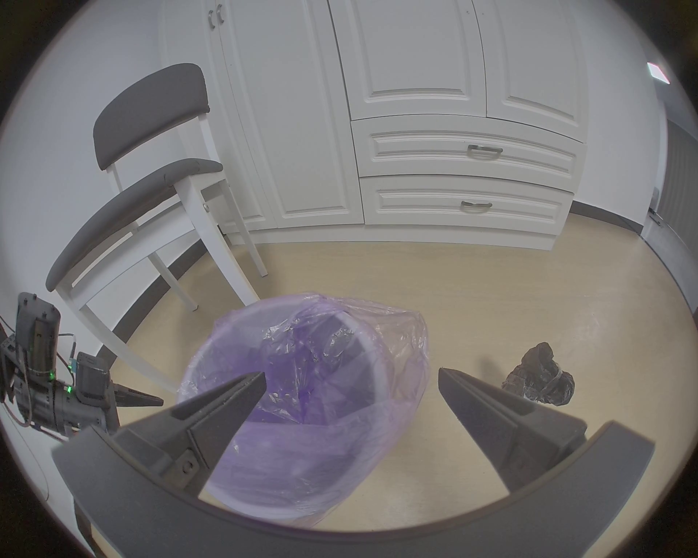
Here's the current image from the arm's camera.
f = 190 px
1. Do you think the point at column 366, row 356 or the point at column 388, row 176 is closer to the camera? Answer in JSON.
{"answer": "point at column 366, row 356"}
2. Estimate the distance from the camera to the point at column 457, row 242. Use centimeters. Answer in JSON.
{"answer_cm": 66.1}
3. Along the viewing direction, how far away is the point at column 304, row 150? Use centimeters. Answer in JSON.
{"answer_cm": 55.2}
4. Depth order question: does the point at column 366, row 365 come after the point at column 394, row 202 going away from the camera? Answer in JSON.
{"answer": false}
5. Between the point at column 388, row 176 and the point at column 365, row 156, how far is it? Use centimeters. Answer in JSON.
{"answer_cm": 9.9}
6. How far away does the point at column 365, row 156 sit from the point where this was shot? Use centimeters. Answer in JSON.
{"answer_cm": 52.3}
